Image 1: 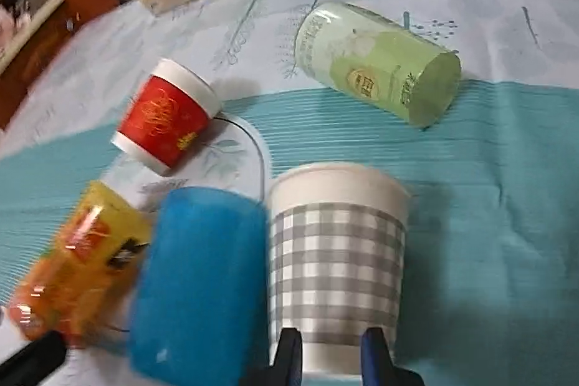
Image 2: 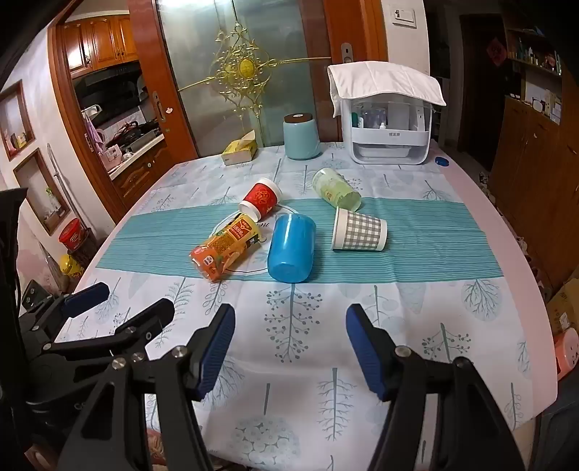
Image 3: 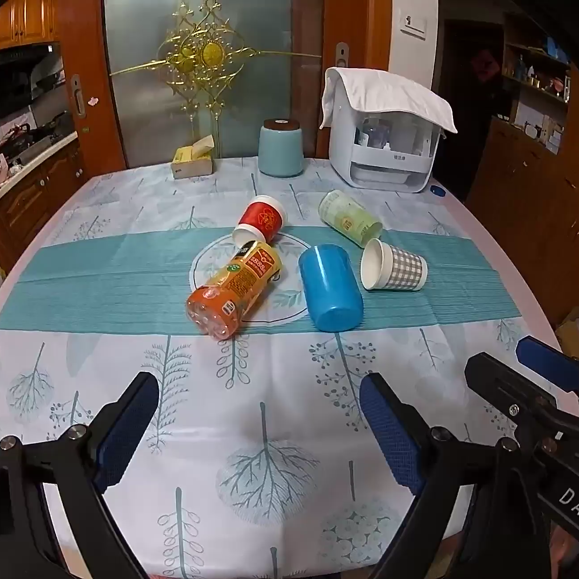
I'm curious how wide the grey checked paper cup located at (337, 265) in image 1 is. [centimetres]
I'd estimate 5.6 cm.

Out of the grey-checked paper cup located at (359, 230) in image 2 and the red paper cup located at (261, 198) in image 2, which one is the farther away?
The red paper cup is deeper.

